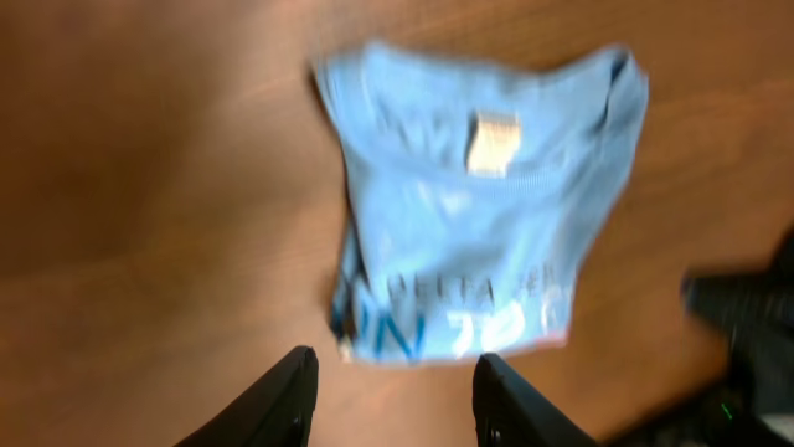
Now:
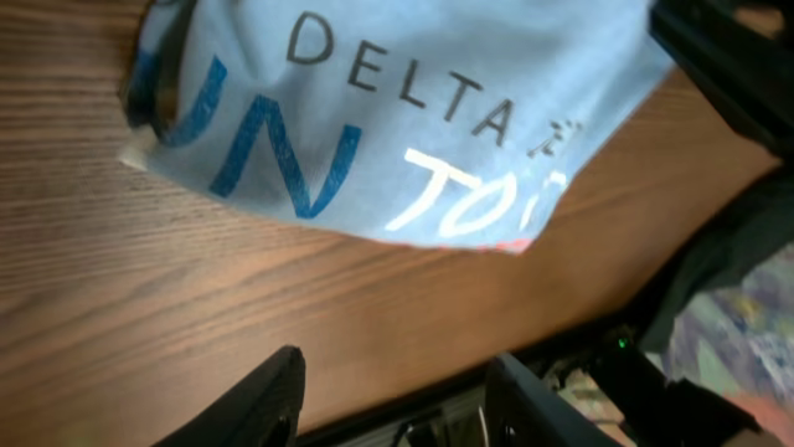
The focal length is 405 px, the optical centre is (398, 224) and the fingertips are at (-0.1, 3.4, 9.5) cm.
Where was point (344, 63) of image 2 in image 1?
[411, 288]
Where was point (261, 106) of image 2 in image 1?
[383, 317]
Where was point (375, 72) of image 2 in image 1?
[424, 287]
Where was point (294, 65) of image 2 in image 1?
[392, 296]
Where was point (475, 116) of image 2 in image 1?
[474, 289]
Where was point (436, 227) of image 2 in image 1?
[480, 343]
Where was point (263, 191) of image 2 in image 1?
[389, 352]
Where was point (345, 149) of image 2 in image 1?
[419, 323]
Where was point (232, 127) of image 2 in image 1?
[374, 329]
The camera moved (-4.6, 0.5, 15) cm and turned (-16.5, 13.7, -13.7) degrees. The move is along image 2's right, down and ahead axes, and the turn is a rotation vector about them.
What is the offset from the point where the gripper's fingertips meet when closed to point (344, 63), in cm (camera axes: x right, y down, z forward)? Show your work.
Same point in image 1: (411, 288)
Lens distortion: small
Corrected for the turn = (411, 288) rotated by (16.5, -13.7, 13.7) degrees = (312, 161)
Shift in y = 161 - 63 = 98 px
Pixels from centre = 161 - 224 = -63 px
Depth = (focal length * move down - pixels from centre * move ahead) / shift = (405 * 0.5 - (-63) * 15) / 98 = (202.5 - (-945)) / 98 = 1147.5 / 98 = 11.7 cm
Right of the camera = (x - centre x) * depth / focal length = (344 - 398) * 11.7 / 405 = -1.6 cm
Down from the camera = (y - centre y) * depth / focal length = (63 - 224) * 11.7 / 405 = -4.7 cm
From the fingertips = (right, down, depth) - fingertips = (-1.6, -4.7, 11.7) - (-0.1, 3.4, 9.5) = (-1.5, -8.1, 2.2) cm
Between the fingers? no
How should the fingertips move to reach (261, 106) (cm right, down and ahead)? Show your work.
Same point in image 1: (383, 317)
Lens distortion: small
Corrected for the turn = (383, 317) rotated by (16.5, -13.7, 13.7) degrees = (277, 183)
Shift in y = 183 - 106 = 77 px
Pixels from centre = 183 - 224 = -41 px
Depth = (focal length * move down - pixels from centre * move ahead) / shift = (405 * 0.5 - (-41) * 15) / 77 = (202.5 - (-615)) / 77 = 817.5 / 77 = 10.6 cm
Right of the camera = (x - centre x) * depth / focal length = (261 - 398) * 10.6 / 405 = -3.6 cm
Down from the camera = (y - centre y) * depth / focal length = (106 - 224) * 10.6 / 405 = -3.1 cm
From the fingertips = (right, down, depth) - fingertips = (-3.6, -3.1, 10.6) - (-0.1, 3.4, 9.5) = (-3.5, -6.5, 1.1) cm
Between the fingers? no
